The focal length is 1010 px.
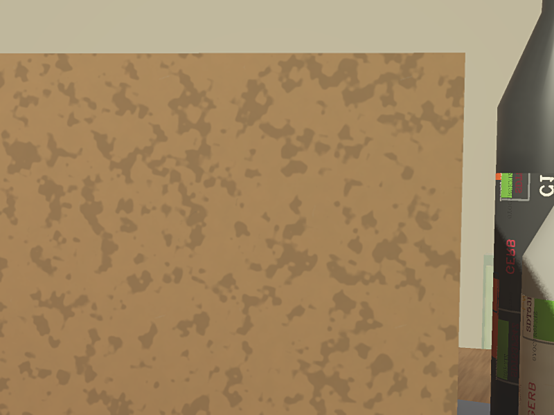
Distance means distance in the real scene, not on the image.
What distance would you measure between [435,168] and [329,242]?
0.087 feet

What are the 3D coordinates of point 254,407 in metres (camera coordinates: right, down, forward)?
(-0.005, 0.042, 0.211)

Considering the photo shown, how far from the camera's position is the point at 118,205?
215 millimetres

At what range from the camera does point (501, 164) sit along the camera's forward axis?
0.535 m

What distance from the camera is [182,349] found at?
8.39 inches

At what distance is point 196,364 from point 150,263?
0.023 m

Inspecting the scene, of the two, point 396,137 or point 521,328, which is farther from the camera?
point 521,328

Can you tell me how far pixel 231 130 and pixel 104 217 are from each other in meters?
0.033

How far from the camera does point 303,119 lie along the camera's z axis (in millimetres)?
208

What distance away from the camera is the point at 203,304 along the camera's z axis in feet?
0.696

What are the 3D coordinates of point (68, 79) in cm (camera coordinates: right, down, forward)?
(-4.4, -2.7, 21.6)

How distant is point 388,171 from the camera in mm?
206

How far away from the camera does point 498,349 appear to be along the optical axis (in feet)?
1.758

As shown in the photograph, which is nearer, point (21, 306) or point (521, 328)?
point (21, 306)

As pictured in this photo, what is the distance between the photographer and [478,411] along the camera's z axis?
0.640 metres

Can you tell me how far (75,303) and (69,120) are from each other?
39mm

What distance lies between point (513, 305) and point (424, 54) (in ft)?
1.124

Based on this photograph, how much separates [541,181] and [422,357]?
326mm

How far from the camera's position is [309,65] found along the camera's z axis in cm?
20.8

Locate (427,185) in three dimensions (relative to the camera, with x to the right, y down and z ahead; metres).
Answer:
(0.030, -0.004, 0.204)
